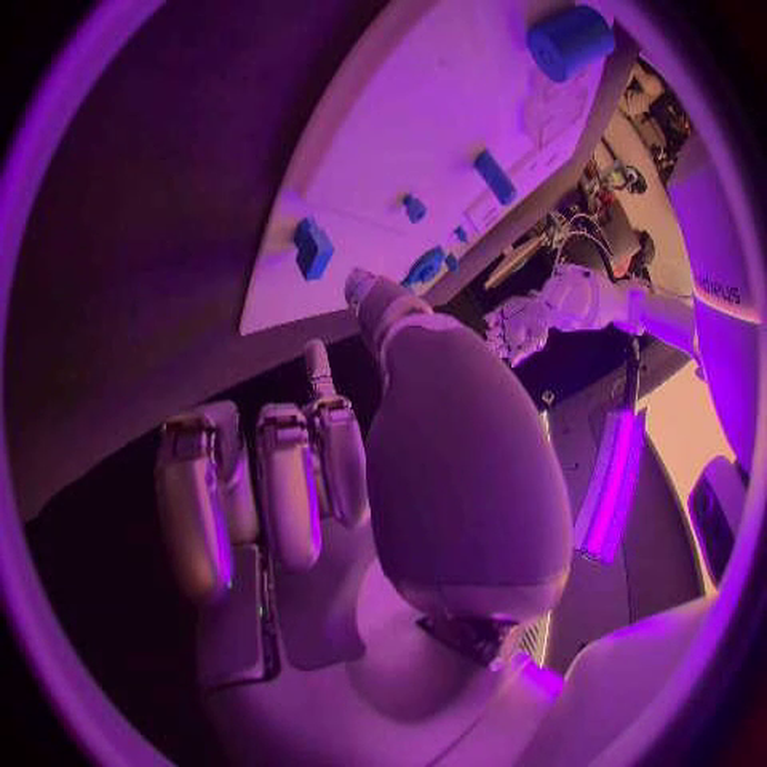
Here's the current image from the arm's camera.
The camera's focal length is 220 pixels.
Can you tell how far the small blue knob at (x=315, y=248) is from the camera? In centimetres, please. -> Approx. 10.7 centimetres.
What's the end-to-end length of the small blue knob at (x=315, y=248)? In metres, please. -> Approx. 0.031 metres.
